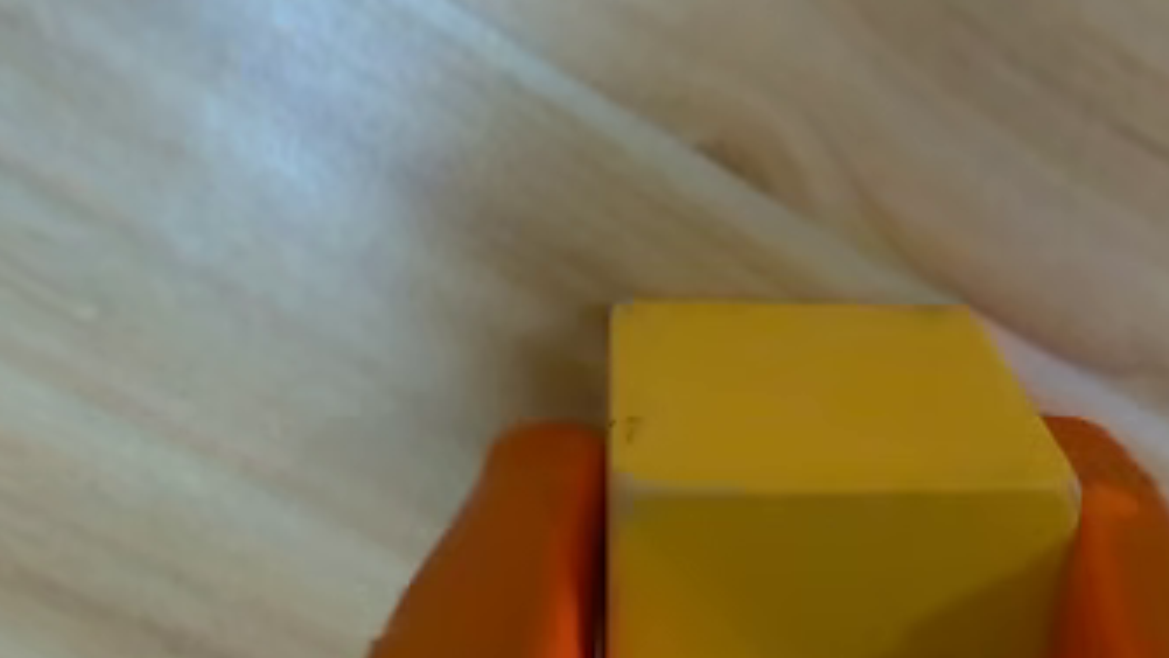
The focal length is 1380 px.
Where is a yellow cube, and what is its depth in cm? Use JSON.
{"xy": [841, 484], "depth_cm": 11.5}
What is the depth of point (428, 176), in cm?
13.4
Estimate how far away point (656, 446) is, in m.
0.118
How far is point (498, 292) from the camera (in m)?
0.140
